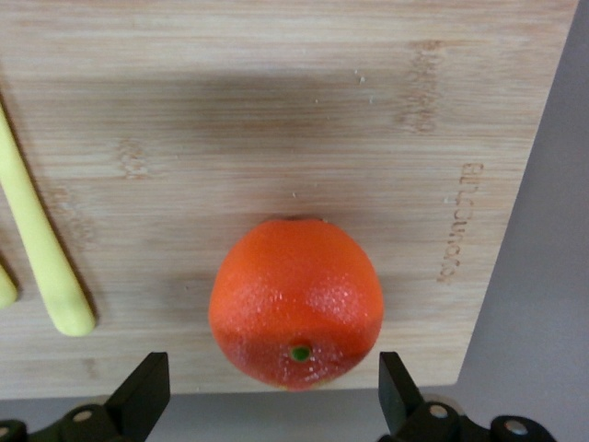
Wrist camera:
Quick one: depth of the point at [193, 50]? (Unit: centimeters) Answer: 13.4 cm
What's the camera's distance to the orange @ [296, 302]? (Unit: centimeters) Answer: 12.7 cm
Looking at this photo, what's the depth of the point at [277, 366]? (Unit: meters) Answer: 0.134 m
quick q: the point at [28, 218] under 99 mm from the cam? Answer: No
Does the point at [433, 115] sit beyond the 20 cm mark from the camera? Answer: No
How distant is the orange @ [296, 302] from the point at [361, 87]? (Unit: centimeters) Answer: 8.8 cm
